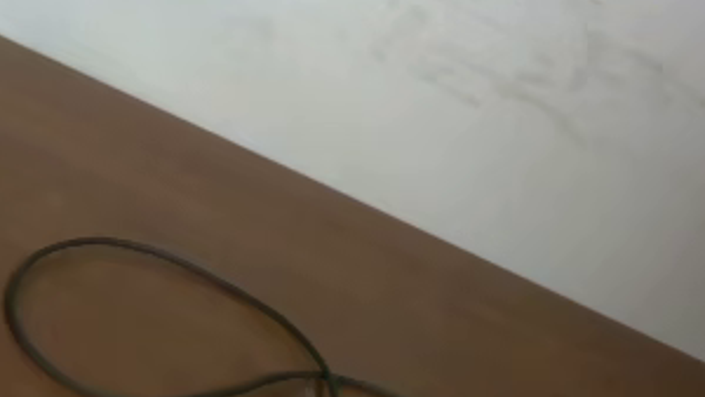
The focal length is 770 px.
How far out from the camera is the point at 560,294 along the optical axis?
2.192 feet

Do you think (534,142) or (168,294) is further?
(534,142)

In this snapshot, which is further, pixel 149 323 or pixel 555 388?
pixel 555 388

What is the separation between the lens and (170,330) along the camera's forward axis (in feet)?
1.28

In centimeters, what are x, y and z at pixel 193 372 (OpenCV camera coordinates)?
(-7.9, 8.6, 37.0)

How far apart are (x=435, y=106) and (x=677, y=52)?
6.59 inches

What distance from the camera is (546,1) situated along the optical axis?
0.58 m

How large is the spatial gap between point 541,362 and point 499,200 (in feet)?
0.46

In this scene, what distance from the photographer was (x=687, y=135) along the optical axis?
2.004 ft

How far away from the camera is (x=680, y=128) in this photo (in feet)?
2.00

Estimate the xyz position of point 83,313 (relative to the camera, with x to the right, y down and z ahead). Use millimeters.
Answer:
(-135, 58, 366)

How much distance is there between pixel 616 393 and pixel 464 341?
121mm

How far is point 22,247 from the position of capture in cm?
38.5

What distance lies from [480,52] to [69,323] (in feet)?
1.22

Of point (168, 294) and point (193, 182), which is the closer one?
point (168, 294)

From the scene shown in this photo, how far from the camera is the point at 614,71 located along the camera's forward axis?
23.39 inches

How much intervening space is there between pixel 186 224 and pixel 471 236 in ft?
0.86

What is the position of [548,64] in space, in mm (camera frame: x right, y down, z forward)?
(139, -98, 595)

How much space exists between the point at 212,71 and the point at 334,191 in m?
0.14

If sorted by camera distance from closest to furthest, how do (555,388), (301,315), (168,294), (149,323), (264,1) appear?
(149,323), (168,294), (301,315), (555,388), (264,1)

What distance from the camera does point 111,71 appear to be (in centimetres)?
61.1

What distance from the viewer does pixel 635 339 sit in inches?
26.08

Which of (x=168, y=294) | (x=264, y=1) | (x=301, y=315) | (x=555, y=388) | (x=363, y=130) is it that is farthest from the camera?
(x=363, y=130)
